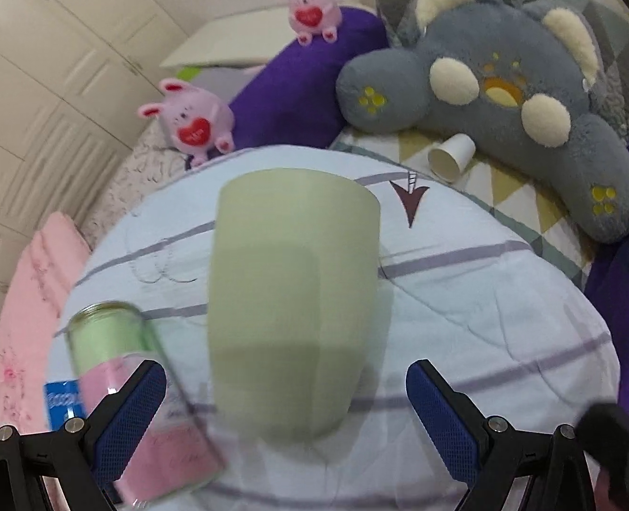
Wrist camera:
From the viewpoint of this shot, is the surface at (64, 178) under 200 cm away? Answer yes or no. yes
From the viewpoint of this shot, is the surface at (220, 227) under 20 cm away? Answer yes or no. yes
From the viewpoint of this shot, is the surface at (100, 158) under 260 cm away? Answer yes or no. yes
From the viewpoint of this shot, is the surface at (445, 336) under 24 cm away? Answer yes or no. yes
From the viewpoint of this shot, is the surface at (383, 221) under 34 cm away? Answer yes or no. yes
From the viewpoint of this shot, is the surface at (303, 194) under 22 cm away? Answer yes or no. yes
